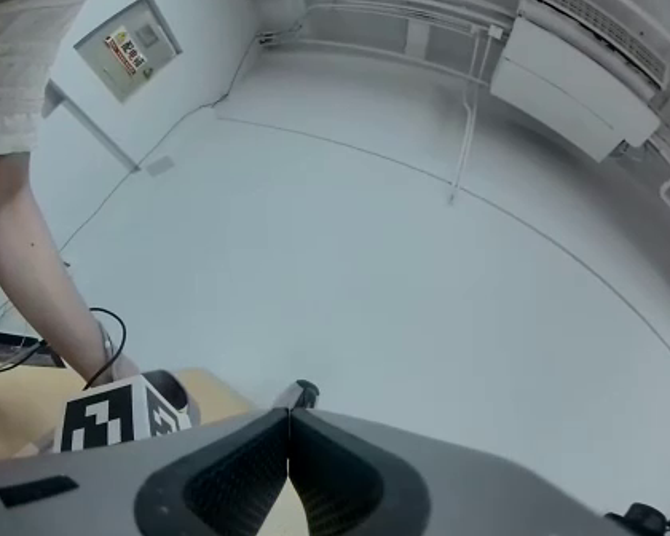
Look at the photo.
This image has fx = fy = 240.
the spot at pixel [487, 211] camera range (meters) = 1.185
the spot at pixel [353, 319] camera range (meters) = 1.000
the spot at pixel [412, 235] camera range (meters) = 1.135
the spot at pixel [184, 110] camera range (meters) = 1.393
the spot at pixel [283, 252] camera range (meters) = 1.112
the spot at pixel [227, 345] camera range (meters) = 0.957
